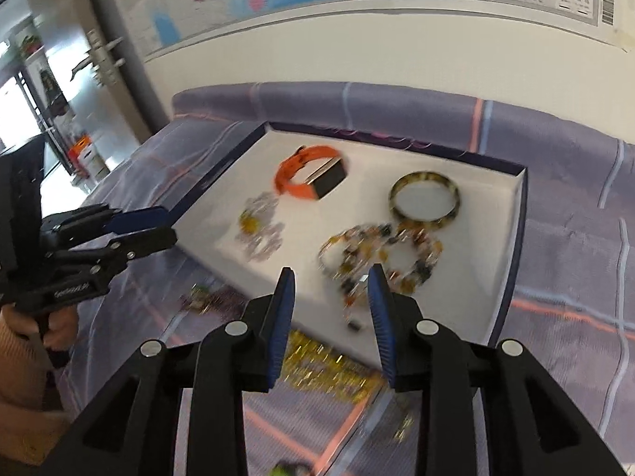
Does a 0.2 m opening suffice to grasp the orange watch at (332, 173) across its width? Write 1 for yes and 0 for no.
1
